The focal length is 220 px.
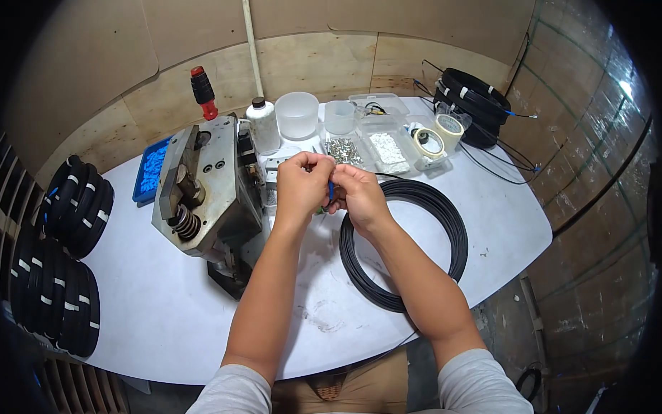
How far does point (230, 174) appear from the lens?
0.27m

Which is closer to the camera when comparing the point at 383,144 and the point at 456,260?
the point at 456,260

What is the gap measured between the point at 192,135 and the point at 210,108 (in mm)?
96

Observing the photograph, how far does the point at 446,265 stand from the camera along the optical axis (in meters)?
0.44

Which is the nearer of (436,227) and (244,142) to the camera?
(244,142)

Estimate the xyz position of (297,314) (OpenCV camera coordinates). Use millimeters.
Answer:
(-62, 202, 377)

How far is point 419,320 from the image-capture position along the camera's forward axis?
30.8 cm

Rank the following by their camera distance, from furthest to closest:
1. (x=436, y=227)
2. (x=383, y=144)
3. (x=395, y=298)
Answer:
1. (x=383, y=144)
2. (x=436, y=227)
3. (x=395, y=298)

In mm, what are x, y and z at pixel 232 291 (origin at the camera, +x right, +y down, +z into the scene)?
(-197, 168, 385)

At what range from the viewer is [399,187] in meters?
0.50

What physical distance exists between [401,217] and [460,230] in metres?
0.14

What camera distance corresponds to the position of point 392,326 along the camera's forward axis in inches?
14.30

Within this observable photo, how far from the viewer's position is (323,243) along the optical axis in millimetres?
458

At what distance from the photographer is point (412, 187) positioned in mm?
490

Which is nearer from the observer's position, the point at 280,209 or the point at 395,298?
the point at 280,209

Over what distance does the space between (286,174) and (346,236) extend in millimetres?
185

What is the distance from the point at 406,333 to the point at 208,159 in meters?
0.45

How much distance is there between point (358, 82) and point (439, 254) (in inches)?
29.18

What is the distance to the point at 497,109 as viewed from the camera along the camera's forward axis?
504 millimetres

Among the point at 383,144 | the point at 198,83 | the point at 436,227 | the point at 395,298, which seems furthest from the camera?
the point at 383,144

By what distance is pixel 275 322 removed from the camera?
28.0 centimetres

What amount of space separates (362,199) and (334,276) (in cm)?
19.2

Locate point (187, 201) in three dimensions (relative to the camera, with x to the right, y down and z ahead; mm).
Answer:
(-170, -7, 222)
